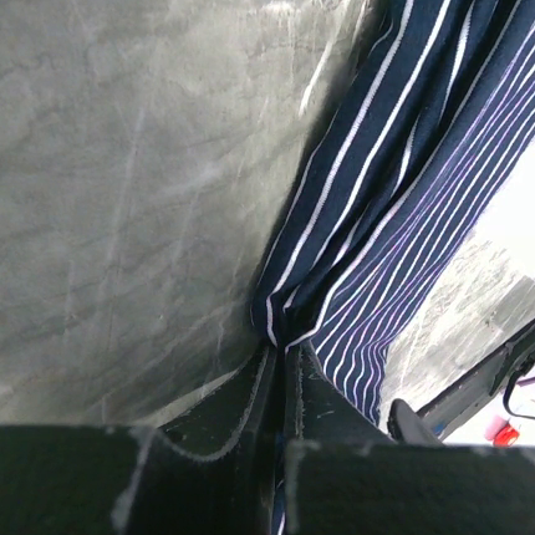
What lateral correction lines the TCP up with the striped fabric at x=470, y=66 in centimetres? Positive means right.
4.3

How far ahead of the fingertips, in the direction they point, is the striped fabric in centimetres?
2.7

